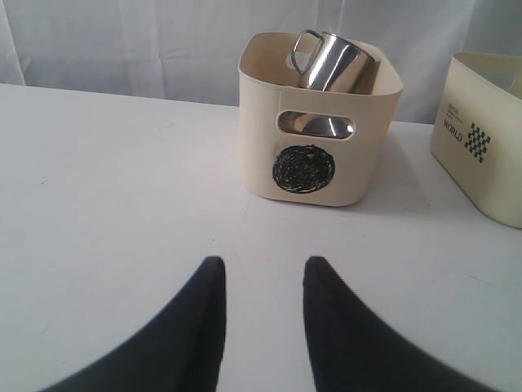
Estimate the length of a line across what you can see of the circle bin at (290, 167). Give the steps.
Real size ~ 15.7 cm
Edges: (240, 111), (388, 128)
Size in the image = sqrt((388 - 240)**2 + (128 - 111)**2) = 149 px
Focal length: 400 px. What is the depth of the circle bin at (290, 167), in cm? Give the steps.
Distance from the camera = focal length * real size / size in the image = 400 * 15.7 / 149 = 42.1 cm
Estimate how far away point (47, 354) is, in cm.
28.5
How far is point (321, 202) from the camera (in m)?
0.465
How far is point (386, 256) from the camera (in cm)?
40.8
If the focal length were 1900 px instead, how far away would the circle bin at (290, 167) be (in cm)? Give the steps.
Distance from the camera = focal length * real size / size in the image = 1900 * 15.7 / 149 = 200.2 cm
